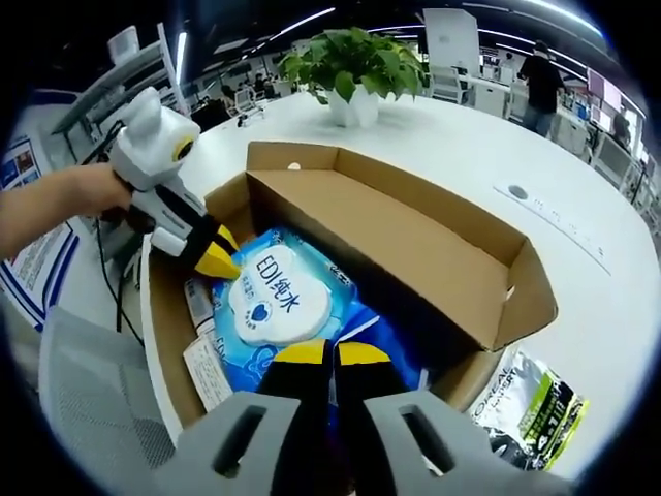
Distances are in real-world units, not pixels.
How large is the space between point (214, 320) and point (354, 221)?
0.151 meters

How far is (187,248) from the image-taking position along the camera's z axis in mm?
164

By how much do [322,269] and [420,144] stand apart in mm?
410

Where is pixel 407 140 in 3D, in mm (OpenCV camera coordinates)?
(176, -241, 439)

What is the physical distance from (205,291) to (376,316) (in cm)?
18.6

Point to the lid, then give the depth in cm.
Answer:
(392,226), 18.0 cm

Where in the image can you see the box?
[516, 310]

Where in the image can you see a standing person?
(539, 73)

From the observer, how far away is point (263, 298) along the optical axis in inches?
6.14

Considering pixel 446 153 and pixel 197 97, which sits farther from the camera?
pixel 197 97

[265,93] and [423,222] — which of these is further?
[265,93]

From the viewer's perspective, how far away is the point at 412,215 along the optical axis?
229 millimetres

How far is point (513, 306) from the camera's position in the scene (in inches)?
3.83

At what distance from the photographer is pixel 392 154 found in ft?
1.302

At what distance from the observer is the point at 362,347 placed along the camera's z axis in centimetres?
9.7

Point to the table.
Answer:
(609, 310)

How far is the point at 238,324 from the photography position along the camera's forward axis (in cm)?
14.5

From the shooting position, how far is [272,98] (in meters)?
4.909

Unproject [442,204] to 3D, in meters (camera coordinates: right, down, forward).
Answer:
(0.128, -0.046, 0.224)

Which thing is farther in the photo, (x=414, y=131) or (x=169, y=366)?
(x=414, y=131)

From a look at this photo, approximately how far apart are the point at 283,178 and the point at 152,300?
19.3cm

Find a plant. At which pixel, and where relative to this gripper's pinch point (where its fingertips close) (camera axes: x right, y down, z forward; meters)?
[356,68], offset (0.048, -0.462, 0.252)
